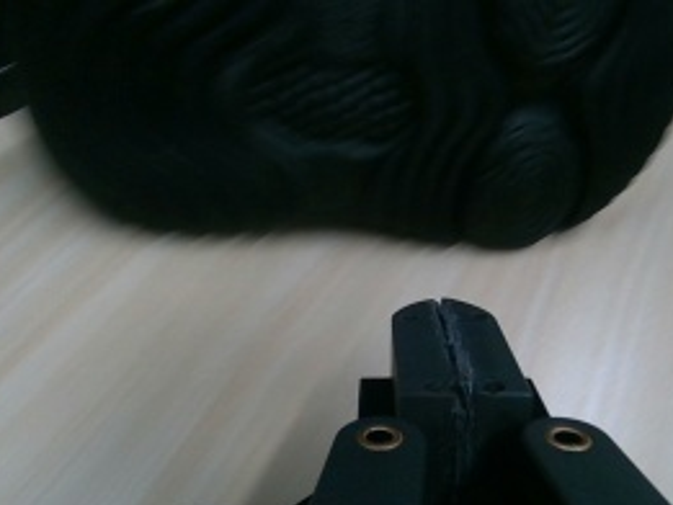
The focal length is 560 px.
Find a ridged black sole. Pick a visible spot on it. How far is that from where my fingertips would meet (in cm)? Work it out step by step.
Where the fingertips would meet: at (437, 346), depth ≈ 11.4 cm
Ridged black sole: at (447, 122), depth ≈ 14.5 cm
Ahead = object depth − fingertip depth = 14.5 − 11.4 = 3.1 cm
Right of the fingertips ≈ 0.5 cm
Down from the fingertips ≈ -5.6 cm
Distance = √(ahead² + right² + down²) = √(3.1² + 0.5² + (-5.6)²) = 6.4 cm
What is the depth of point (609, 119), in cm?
14.9
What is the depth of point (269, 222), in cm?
16.8
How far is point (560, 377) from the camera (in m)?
0.160
